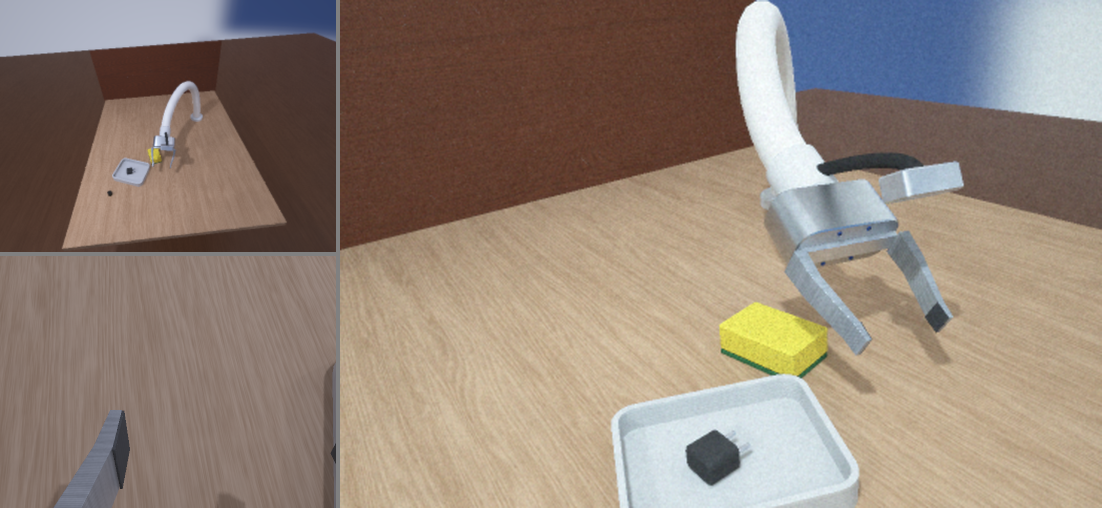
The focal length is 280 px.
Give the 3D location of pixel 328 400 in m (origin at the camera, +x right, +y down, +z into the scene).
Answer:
(0.115, 0.013, 0.196)

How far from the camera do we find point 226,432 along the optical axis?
0.606 ft

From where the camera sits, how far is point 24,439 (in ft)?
0.58

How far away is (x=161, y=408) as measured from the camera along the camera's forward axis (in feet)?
0.62

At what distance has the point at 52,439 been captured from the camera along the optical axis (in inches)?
7.00

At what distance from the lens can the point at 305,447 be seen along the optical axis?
0.18 meters

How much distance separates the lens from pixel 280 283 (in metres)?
0.23

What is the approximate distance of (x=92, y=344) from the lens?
202mm

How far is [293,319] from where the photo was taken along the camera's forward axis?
22.0 cm

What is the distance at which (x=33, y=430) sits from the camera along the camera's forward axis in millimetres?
179

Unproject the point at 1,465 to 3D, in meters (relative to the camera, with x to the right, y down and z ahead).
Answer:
(-0.098, 0.049, 0.171)

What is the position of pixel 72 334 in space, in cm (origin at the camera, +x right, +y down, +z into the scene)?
(-7.1, -3.6, 20.4)
